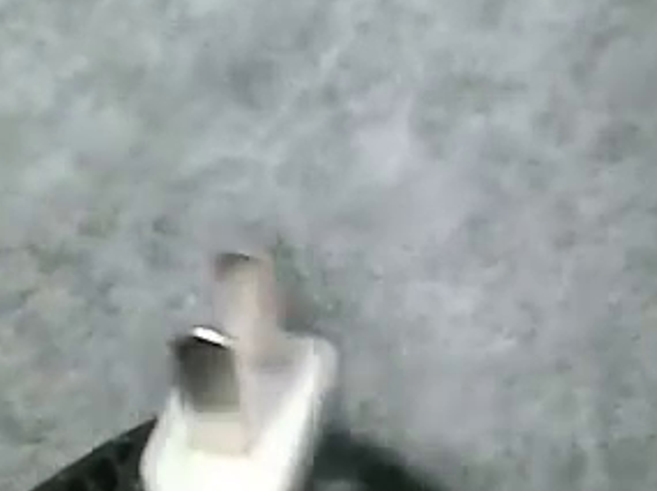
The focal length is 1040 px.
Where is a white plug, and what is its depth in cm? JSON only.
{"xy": [227, 459], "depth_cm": 11.0}
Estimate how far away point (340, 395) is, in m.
0.122
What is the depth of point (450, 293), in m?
0.116
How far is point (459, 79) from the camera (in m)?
0.105
